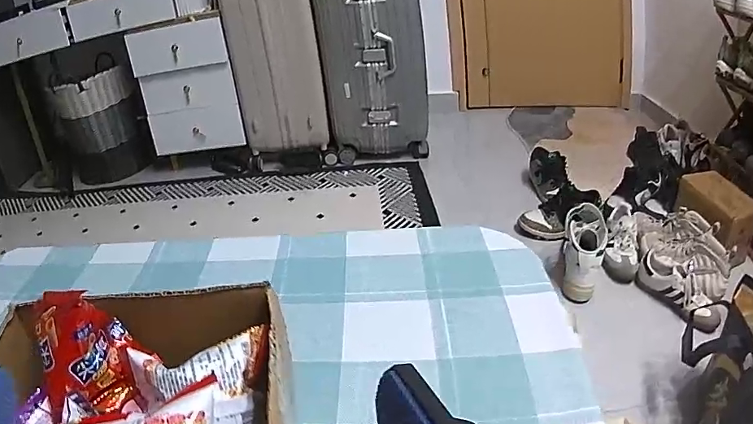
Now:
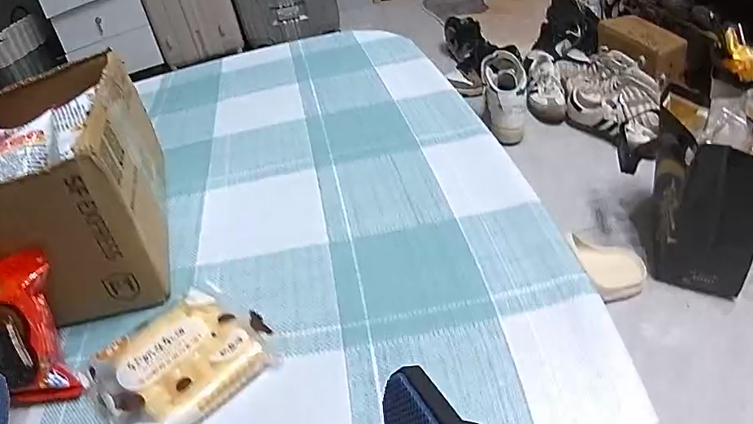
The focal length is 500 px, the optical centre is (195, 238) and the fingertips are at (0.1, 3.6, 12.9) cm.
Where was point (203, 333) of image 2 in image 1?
out of view
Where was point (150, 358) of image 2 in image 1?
out of view
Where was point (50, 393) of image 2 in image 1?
out of view
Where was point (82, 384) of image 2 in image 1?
out of view
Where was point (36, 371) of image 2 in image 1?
out of view
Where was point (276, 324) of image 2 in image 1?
out of view
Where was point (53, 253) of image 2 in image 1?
out of view
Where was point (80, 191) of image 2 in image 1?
out of view
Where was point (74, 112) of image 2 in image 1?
[231, 372]
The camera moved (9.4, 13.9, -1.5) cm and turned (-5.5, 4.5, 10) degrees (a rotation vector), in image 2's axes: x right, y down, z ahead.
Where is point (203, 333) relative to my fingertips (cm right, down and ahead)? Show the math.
In image 1: out of view, so can't triangulate
Estimated depth ≈ 25.2 cm
Right of the camera = (x - centre x) · depth / focal length = (203 - 195) · 25.2 / 500 = 0.4 cm
Down from the camera = (y - centre y) · depth / focal length = (333 - 238) · 25.2 / 500 = 4.8 cm
Offset = (right, down, depth) - fingertips = (0.4, 4.8, 25.2) - (0.1, 3.6, 12.9) = (0.3, 1.2, 12.3) cm
Is that point where the fingertips would close? no
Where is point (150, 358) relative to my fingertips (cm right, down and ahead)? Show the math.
In image 1: out of view, so can't triangulate
Estimated depth ≈ 25.1 cm
Right of the camera ≈ -2.3 cm
Down from the camera ≈ 6.2 cm
Offset = (right, down, depth) - fingertips = (-2.3, 6.2, 25.1) - (0.1, 3.6, 12.9) = (-2.4, 2.6, 12.2) cm
Is that point where the fingertips would close? no
